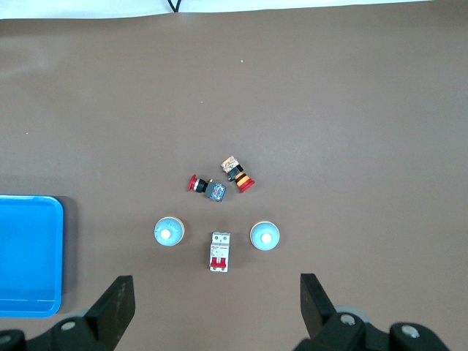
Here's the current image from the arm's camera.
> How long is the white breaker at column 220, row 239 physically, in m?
0.077
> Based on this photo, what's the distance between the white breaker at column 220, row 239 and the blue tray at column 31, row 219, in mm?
432
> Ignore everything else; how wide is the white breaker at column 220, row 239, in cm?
3.5
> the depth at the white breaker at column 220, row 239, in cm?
58.7
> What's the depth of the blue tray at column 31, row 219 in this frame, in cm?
63.2
